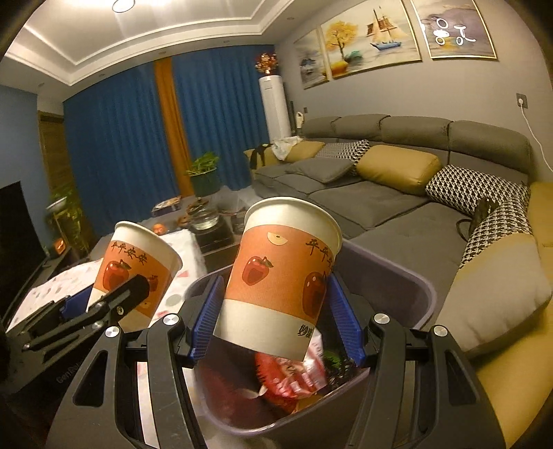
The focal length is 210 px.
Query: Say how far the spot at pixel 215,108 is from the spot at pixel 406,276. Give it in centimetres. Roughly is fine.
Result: The distance is about 325 centimetres.
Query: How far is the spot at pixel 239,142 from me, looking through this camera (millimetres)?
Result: It's roughly 3044 millimetres from the lens.
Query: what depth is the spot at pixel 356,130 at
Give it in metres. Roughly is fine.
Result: Roughly 1.75 metres from the viewpoint.
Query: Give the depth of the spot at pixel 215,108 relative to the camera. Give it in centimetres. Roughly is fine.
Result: About 272 centimetres.
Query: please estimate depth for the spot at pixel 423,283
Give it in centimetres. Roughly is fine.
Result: 16 centimetres from the camera.
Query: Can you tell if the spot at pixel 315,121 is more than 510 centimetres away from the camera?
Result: No.
